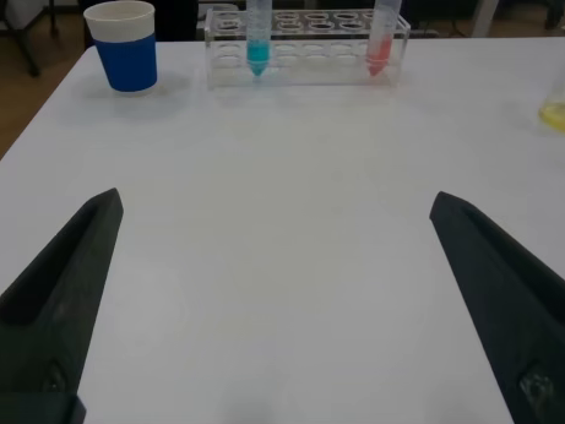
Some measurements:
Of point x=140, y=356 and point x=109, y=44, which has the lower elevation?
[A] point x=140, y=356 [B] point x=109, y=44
[A] point x=140, y=356
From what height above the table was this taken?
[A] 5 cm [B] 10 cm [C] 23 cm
[C] 23 cm
